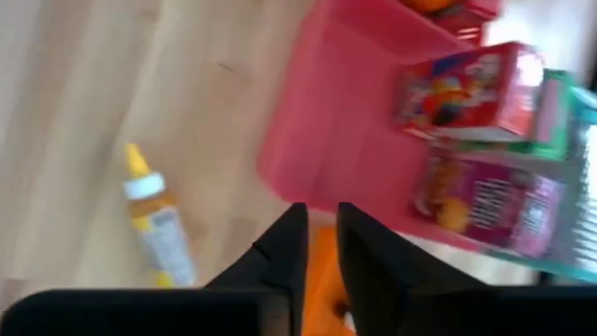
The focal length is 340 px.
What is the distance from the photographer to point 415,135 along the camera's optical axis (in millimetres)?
386

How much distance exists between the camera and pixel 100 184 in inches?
10.38

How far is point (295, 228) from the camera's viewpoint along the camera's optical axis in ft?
0.278

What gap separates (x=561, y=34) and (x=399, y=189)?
35.2 centimetres

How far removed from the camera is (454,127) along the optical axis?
297mm

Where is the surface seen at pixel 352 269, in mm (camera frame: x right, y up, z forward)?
(14, -26, 88)

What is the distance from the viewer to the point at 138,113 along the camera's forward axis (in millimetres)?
269

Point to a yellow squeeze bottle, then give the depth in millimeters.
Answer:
(157, 227), 252 millimeters

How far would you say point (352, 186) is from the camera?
359 mm

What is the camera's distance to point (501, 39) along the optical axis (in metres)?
0.430

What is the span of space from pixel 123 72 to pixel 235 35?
0.097 metres

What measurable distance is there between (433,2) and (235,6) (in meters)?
0.176

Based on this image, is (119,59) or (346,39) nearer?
(119,59)

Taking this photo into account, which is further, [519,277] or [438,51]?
[519,277]

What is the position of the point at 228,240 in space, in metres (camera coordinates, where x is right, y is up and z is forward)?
(-0.064, -0.065, 0.310)

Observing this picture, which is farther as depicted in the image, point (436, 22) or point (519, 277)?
point (519, 277)

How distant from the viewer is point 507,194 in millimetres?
299

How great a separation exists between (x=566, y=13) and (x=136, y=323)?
641 mm
